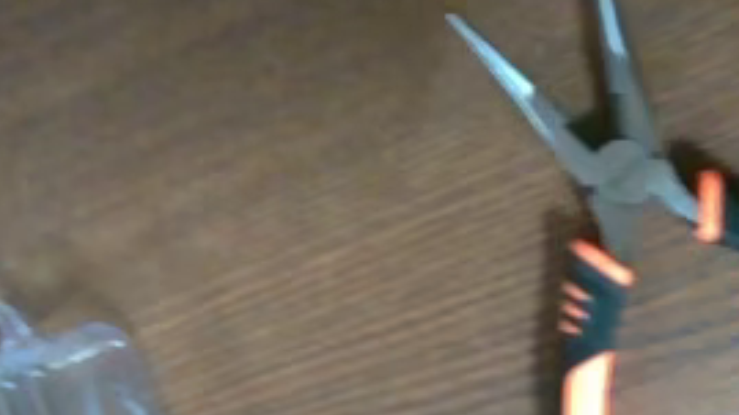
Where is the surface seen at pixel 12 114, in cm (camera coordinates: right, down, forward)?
(-9.7, -2.5, 27.6)

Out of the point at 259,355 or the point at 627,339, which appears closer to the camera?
the point at 627,339

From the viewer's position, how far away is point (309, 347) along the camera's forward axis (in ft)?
0.830

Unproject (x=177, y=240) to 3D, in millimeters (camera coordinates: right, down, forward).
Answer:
(-52, 10, 263)

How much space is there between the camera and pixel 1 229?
0.276 meters

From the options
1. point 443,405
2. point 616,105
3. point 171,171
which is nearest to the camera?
point 616,105

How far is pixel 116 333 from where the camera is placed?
267 millimetres

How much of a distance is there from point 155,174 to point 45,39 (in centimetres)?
4.8

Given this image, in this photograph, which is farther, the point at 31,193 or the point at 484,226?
the point at 31,193

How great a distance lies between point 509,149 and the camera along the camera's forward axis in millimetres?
240

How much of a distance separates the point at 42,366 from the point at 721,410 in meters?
0.192

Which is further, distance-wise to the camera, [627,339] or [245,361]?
[245,361]

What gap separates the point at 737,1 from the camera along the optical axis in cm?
22.5

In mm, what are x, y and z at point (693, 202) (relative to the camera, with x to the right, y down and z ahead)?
(81, -2, 214)

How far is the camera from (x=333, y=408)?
25.1 cm

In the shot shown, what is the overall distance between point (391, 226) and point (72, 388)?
10.4cm

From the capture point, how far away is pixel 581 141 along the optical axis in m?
0.235

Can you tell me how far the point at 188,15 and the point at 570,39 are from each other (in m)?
0.104

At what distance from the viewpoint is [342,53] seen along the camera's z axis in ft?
0.826

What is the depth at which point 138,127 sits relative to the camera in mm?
266

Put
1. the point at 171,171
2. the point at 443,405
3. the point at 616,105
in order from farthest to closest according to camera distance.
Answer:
the point at 171,171
the point at 443,405
the point at 616,105

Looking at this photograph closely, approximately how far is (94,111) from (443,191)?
0.100 metres

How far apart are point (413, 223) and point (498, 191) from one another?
0.082ft
